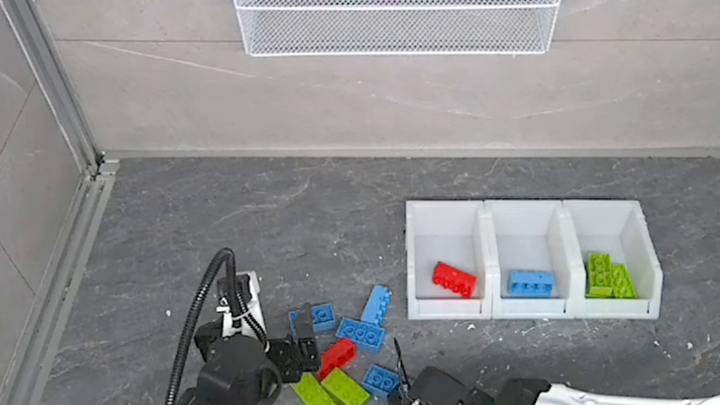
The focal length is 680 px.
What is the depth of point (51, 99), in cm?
112.3
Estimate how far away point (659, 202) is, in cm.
117.2
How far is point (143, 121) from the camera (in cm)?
122.1
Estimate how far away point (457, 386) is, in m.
0.691
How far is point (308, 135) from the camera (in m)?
1.251
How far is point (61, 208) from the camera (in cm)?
119.6
